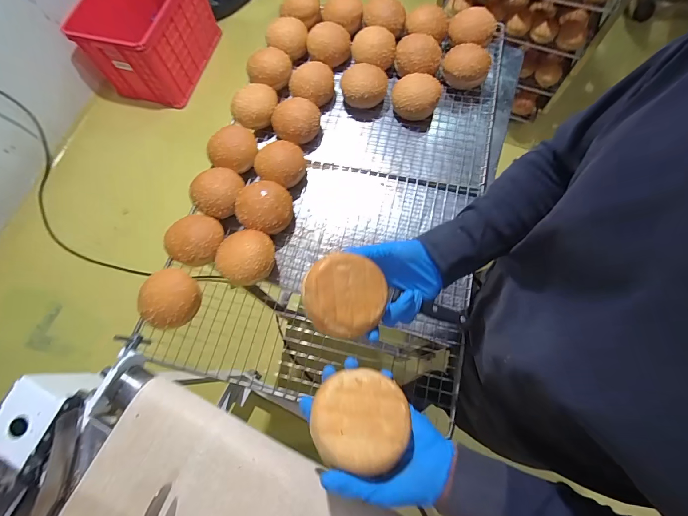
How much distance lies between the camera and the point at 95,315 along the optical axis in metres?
1.454

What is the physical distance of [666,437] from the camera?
18.5cm

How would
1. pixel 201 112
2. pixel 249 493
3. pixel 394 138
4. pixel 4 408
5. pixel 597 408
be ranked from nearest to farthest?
pixel 597 408 → pixel 249 493 → pixel 4 408 → pixel 394 138 → pixel 201 112

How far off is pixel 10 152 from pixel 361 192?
1787 mm

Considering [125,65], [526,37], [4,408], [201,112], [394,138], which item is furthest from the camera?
[201,112]

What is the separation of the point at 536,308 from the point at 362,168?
1.404 ft

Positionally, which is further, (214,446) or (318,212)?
(318,212)

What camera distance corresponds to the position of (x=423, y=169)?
0.642 meters

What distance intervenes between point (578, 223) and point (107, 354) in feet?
5.755

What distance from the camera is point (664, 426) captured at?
0.185 m

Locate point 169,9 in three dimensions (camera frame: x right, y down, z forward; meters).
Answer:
(-0.833, -1.188, 1.558)

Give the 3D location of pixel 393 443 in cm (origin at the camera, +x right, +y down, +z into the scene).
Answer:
(4.5, 16.8, 29.6)

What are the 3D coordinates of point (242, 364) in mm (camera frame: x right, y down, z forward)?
(-163, 172, 526)

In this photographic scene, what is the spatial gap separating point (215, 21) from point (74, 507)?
7.886ft

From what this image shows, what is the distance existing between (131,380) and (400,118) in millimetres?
648

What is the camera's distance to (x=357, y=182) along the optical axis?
0.649m

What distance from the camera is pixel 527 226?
0.382 m

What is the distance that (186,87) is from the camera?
1.767m

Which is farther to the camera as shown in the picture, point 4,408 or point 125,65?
point 125,65

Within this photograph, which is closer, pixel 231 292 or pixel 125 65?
pixel 231 292

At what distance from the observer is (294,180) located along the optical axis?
0.622 m

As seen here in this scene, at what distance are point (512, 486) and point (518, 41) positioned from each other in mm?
1412

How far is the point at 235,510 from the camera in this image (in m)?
0.376
